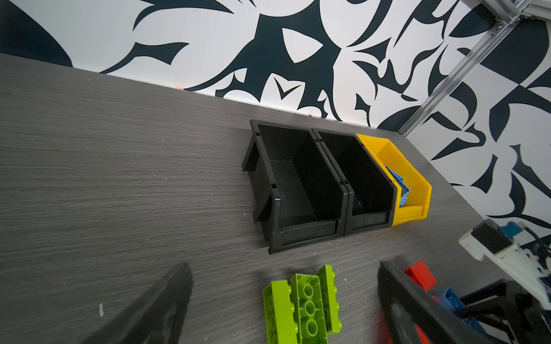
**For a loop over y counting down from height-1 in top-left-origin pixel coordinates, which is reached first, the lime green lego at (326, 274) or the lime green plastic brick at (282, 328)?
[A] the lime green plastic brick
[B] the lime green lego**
A

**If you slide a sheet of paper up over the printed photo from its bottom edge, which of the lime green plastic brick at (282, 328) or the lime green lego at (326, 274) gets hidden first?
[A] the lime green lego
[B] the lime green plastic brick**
B

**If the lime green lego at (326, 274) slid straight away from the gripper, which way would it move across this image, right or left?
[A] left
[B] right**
B

